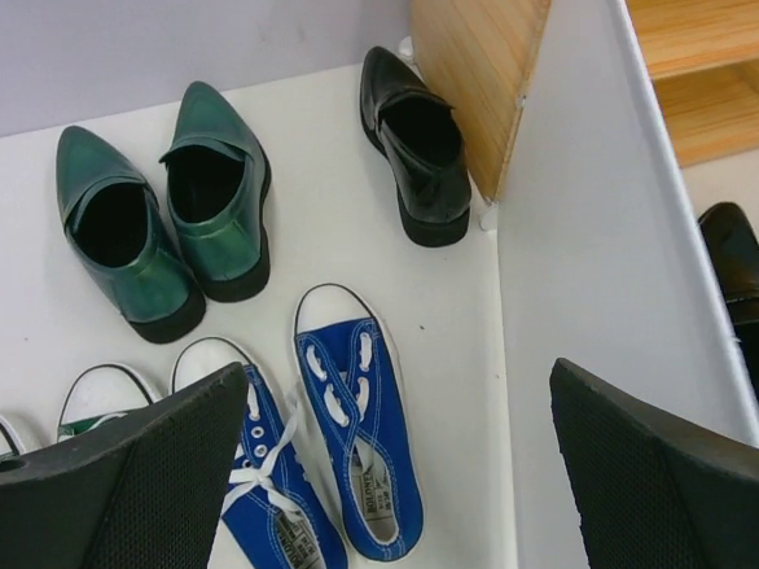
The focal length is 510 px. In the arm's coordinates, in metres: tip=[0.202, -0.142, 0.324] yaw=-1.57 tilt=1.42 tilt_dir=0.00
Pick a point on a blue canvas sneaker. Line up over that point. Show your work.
Blue canvas sneaker: pixel (273, 513)
Going straight down, the gripper lands at: (394, 514)
Error right in the picture ≈ -0.090 m
Error up in the picture ≈ 0.002 m
Picture right, in the arm's axes = (cos(yaw), sin(yaw)) = (cos(-1.57), sin(-1.57)) = (0.001, -1.000)
Picture up, in the arm's axes = (-sin(yaw), cos(yaw)) = (1.000, 0.001)
Move = error right × picture right + error up × picture up = -0.090 × (0.001, -1.000) + 0.002 × (1.000, 0.001) = (0.002, 0.090) m
Goal = tip + move = (0.202, -0.142) + (0.002, 0.090) = (0.204, -0.052) m
Distance to move = √(0.002² + 0.090²) = 0.090 m
Already lined up (within 0.02 m)? 0.090 ≥ 0.02, so no
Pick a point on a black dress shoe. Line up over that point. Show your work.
Black dress shoe: pixel (409, 125)
Going straight down, the gripper lands at: (394, 514)
Error right in the picture ≈ 0.014 m
Error up in the picture ≈ 0.386 m
Picture right, in the arm's axes = (cos(yaw), sin(yaw)) = (cos(-1.57), sin(-1.57)) = (0.001, -1.000)
Picture up, in the arm's axes = (-sin(yaw), cos(yaw)) = (1.000, 0.001)
Move = error right × picture right + error up × picture up = 0.014 × (0.001, -1.000) + 0.386 × (1.000, 0.001) = (0.386, -0.014) m
Goal = tip + move = (0.202, -0.142) + (0.386, -0.014) = (0.588, -0.156) m
Distance to move = √(0.386² + (-0.014)²) = 0.386 m
Already lined up (within 0.02 m)? 0.386 ≥ 0.02, so no
